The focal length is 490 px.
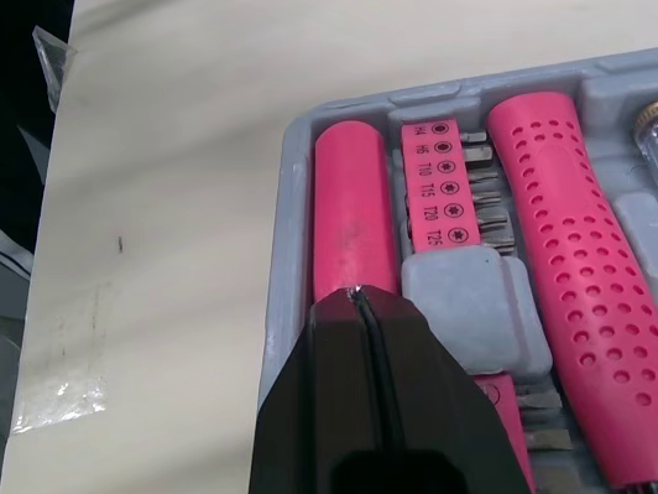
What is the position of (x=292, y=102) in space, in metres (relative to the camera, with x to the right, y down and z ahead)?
(-0.014, -0.057, 0.192)

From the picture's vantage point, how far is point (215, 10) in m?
0.251

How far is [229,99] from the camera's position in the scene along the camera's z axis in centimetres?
20.1

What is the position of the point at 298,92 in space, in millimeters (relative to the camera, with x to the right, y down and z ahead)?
(-12, -62, 195)

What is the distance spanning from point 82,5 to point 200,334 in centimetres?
25.0

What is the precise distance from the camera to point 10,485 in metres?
0.120

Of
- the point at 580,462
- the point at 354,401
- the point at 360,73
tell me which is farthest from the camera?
the point at 360,73

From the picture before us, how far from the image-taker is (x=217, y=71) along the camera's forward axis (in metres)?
0.217

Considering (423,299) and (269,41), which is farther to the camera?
(269,41)

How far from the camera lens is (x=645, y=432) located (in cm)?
8.8

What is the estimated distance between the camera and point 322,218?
12.9 centimetres

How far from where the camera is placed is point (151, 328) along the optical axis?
0.141 meters

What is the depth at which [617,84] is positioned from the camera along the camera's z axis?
137 millimetres

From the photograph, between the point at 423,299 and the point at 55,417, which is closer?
the point at 423,299

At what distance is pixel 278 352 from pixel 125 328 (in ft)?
0.203

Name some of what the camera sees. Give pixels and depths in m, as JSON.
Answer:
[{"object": "bit rack", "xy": [440, 187], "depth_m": 0.131}]
